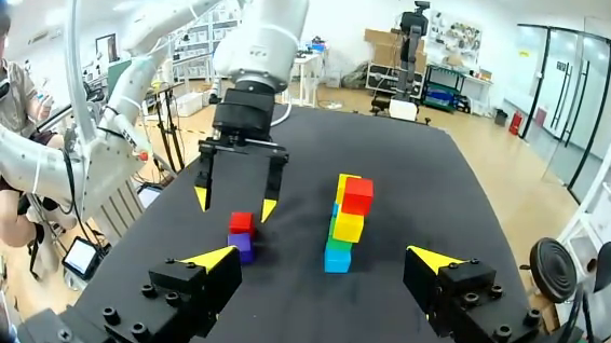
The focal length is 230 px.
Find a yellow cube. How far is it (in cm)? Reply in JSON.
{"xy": [349, 227], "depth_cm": 24.3}
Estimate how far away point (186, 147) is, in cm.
193.3
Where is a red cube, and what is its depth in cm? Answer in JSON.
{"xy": [358, 194], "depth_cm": 23.6}
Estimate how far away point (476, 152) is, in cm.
239.5
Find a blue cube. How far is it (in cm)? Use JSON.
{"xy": [337, 259], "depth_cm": 26.7}
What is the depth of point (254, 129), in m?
0.252
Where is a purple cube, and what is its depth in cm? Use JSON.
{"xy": [235, 239], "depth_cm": 27.1}
